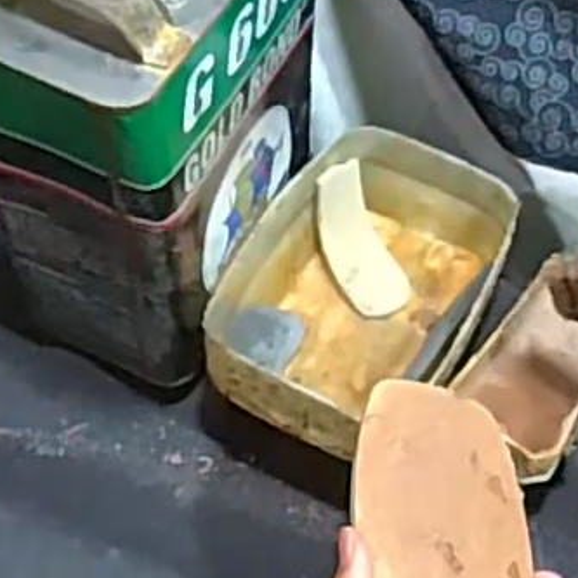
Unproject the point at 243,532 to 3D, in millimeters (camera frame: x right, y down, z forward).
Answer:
(-23, 128, 584)

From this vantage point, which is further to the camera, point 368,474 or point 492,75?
point 492,75

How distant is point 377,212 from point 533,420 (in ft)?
0.527

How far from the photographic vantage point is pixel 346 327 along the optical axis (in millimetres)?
628

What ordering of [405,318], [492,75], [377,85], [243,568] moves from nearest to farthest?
[243,568]
[405,318]
[492,75]
[377,85]

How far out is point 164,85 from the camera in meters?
0.429

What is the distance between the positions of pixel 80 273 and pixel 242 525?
0.159m

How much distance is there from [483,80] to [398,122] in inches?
6.08

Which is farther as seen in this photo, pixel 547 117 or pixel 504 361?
pixel 547 117

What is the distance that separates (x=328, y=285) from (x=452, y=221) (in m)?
0.082

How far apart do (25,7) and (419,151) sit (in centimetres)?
25.8

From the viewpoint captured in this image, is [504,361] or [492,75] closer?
[504,361]

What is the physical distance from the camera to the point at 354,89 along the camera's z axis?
2.883ft

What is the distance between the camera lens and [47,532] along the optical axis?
571 millimetres

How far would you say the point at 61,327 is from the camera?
2.025 ft

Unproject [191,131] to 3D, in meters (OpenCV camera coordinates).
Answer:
(-0.041, -0.067, 0.463)

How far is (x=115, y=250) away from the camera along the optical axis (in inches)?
20.50

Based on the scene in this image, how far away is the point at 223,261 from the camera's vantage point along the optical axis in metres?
0.565

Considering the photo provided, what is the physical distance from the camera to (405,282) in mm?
635

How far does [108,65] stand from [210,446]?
10.50 inches

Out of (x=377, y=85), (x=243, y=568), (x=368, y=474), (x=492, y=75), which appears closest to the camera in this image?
(x=368, y=474)

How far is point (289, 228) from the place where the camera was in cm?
62.5

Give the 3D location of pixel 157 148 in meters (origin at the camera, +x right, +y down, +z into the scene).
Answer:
(-0.053, -0.056, 0.442)
